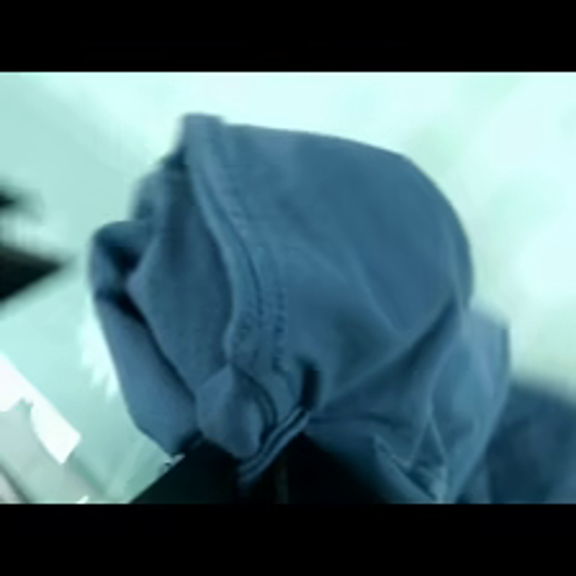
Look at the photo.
From where the picture was taken, the spot at pixel (52, 124) is about 56.2 cm away.
Between the spot at pixel (482, 176) and the spot at pixel (88, 466), the nearer to the camera turns out to be the spot at pixel (482, 176).
Ranking the spot at pixel (68, 204) and the spot at pixel (564, 232) by depth, the farther comes out as the spot at pixel (68, 204).
Looking through the camera, the spot at pixel (75, 363) is about 52.7 cm away.
The spot at pixel (528, 158) is at a depth of 40.2 cm.
The real-world distance between the spot at pixel (482, 176) and the spot at pixel (68, 204) is approximately 35.5 cm.
